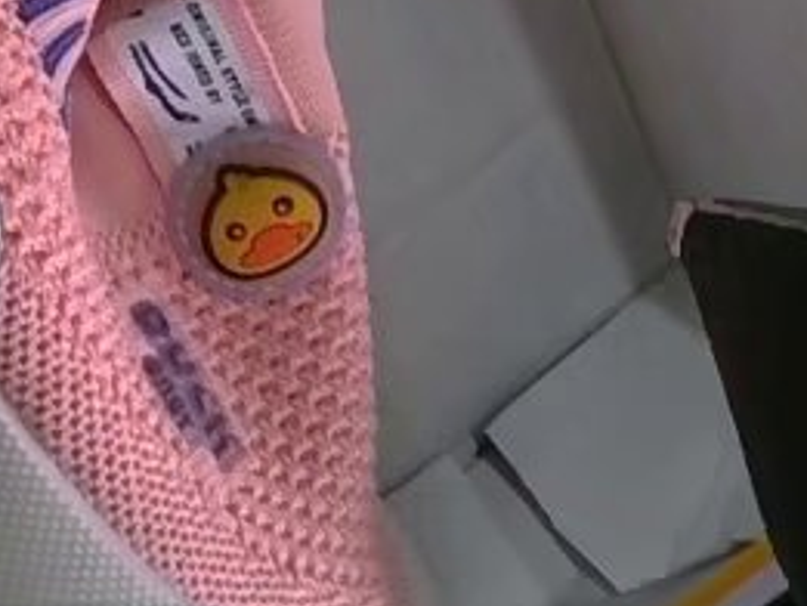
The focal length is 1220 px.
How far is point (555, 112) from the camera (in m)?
0.229
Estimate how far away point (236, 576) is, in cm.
14.1
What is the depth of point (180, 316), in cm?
14.7
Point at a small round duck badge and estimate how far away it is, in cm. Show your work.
Pixel: (258, 199)
Opposite edges: (177, 210), (344, 210)
Span in pixels = 344 − 177 = 167 px
True span ≈ 2.1 cm
Distance from the camera = focal length × true span / span in pixels = 1220 × 2.1 / 167 = 15.3 cm
